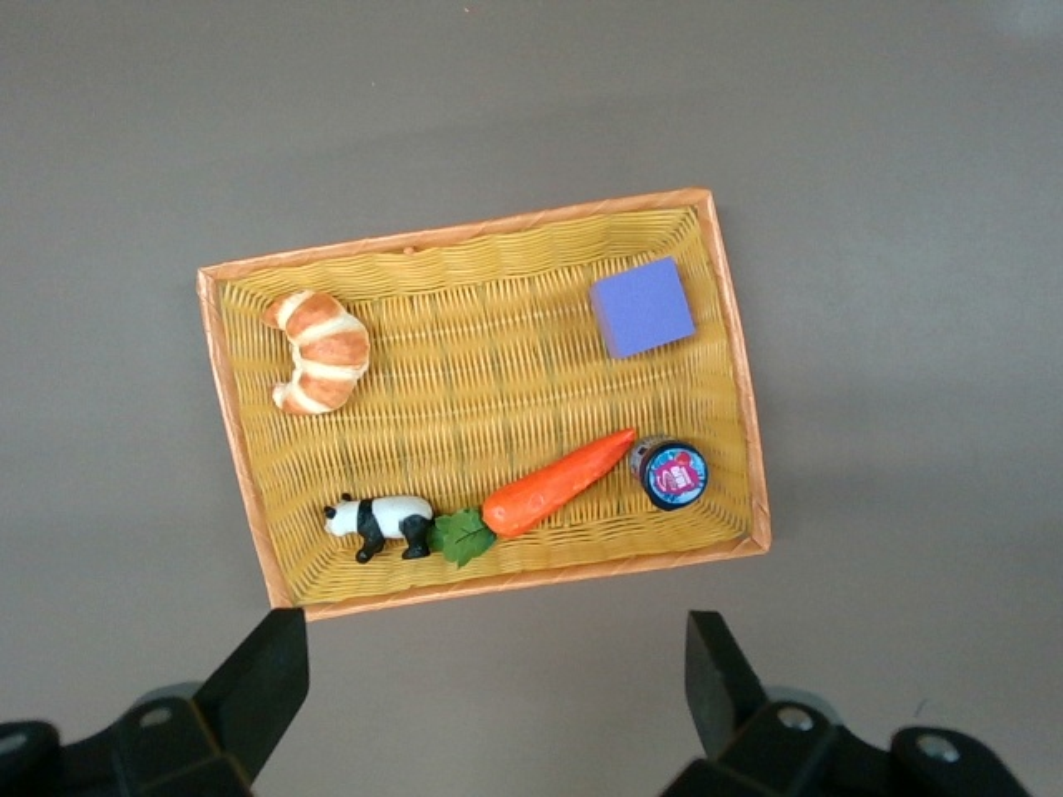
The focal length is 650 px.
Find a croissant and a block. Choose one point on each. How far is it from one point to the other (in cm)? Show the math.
Croissant: pixel (326, 336), depth ≈ 49.6 cm
Block: pixel (640, 306), depth ≈ 47.9 cm
Difference in the image plane ≈ 24.0 cm
Depth difference = 49.6 − 47.9 = 1.7 cm
Straight-line distance = √(difference in the image plane² + depth difference²) = √(24.0² + 1.7²) = 24.1 cm
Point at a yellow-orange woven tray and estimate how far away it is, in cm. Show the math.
Position in the image: (492, 377)
Edges: (232, 449), (745, 366)
Size in pixels = √((745 − 232)² + (449 − 366)²) = 520 px
Physical size ≈ 39.5 cm
Depth = focal length × physical size / size in pixels = 650 × 39.5 / 520 = 49.4 cm
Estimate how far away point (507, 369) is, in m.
0.545
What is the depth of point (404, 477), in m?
0.550
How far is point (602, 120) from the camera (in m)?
0.535
